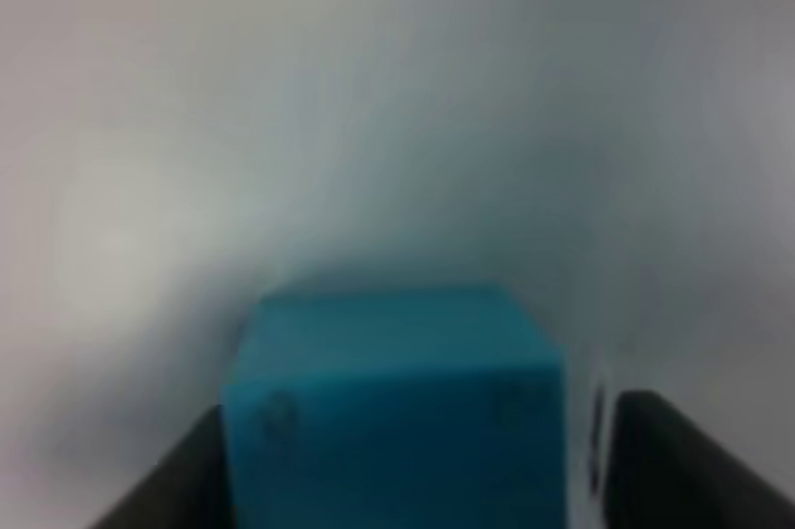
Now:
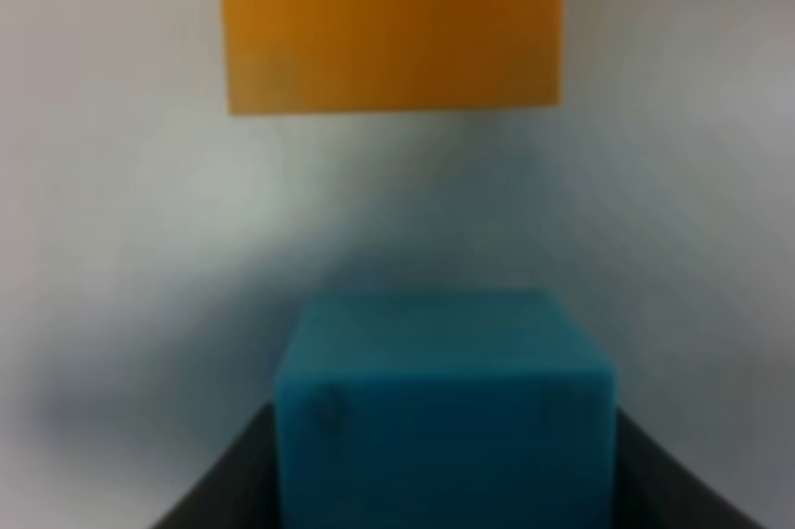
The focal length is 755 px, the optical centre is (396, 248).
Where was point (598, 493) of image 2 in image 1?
moved
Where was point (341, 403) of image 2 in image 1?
moved
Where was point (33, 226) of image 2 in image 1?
out of view
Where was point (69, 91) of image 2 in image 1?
out of view
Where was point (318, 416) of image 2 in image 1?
moved
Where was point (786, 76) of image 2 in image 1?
out of view
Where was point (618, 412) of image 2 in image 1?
on the gripper
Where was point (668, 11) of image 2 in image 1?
out of view
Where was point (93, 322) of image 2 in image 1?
out of view
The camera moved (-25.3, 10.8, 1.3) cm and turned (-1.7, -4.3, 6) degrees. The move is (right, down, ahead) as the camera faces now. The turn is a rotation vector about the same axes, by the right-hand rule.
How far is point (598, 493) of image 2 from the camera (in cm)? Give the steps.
In image 1: it moved, so can't triangulate
Depth by eye ≈ 9.8 cm
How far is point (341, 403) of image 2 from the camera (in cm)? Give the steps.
In image 1: it moved, so can't triangulate
Depth by eye ≈ 9.4 cm
